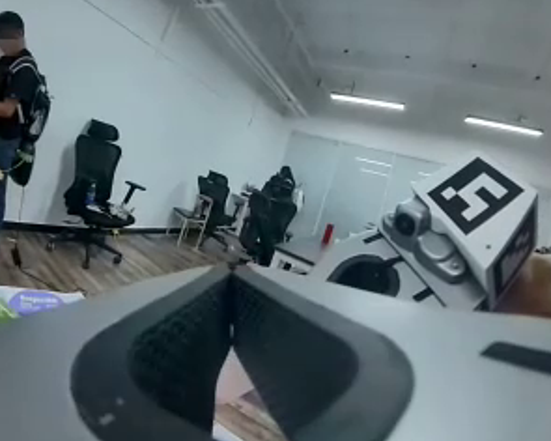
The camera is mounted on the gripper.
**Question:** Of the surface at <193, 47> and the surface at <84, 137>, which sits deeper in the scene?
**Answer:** The surface at <193, 47>.

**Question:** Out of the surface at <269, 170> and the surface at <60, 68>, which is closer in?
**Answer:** The surface at <60, 68>.

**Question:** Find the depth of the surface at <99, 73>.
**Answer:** 6.6 feet.

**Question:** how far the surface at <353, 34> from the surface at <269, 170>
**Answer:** 10.2 feet.

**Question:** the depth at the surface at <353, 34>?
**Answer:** 12.1 feet.

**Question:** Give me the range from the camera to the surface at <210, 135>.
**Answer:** 12.5 feet.

